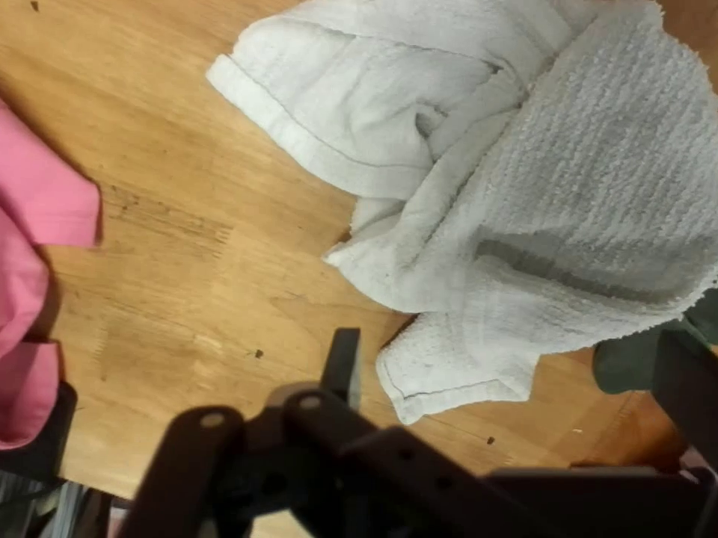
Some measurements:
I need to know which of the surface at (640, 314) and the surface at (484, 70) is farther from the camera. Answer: That would be the surface at (484, 70).
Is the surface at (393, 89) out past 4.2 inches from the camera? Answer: yes
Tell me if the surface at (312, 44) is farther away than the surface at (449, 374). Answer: no
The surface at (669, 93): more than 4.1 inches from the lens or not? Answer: yes
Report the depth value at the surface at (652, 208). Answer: 7.7 inches, roughly.
